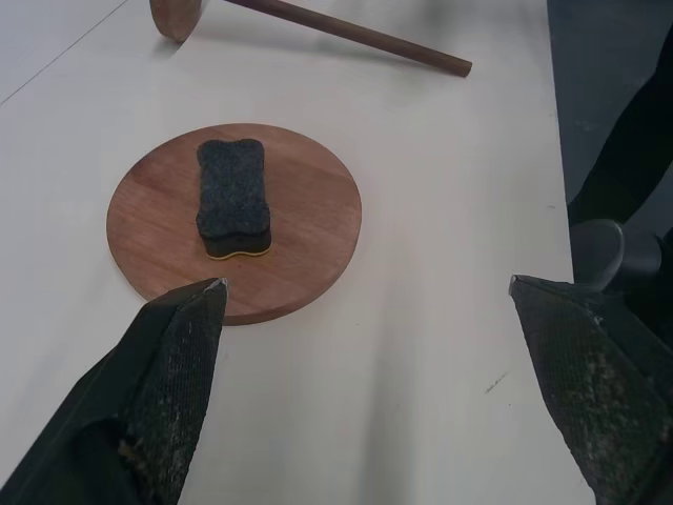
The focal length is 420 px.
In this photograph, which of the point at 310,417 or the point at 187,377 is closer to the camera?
the point at 187,377

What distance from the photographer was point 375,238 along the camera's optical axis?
24.3 centimetres

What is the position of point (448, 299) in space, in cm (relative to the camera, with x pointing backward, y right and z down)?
(-22.3, 6.0, 2.4)

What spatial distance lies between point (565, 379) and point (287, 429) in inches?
5.22

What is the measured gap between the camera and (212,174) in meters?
0.219

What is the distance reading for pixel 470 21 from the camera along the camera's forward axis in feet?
1.282

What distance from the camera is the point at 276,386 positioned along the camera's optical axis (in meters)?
0.191

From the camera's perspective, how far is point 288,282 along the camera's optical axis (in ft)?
0.694

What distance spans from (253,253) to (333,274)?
4.3cm

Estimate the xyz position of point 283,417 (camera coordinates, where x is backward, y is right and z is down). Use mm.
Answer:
(-184, -23, 72)

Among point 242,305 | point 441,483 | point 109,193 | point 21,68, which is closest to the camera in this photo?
point 441,483

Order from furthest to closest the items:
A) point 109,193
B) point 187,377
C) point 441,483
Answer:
point 109,193
point 441,483
point 187,377

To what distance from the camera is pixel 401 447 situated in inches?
7.12

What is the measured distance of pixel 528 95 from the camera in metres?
0.334

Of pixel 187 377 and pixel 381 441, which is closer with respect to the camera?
pixel 187 377

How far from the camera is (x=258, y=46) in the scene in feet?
1.120

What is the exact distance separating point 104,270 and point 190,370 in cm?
17.1

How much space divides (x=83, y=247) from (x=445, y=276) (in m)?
0.199

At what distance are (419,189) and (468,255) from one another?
0.055 metres

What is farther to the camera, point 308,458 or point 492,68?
point 492,68

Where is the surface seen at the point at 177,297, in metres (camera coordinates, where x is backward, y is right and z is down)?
(-0.082, -0.032, 0.008)

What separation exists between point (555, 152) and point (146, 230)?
27.9cm

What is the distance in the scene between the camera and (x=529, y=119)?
0.317m
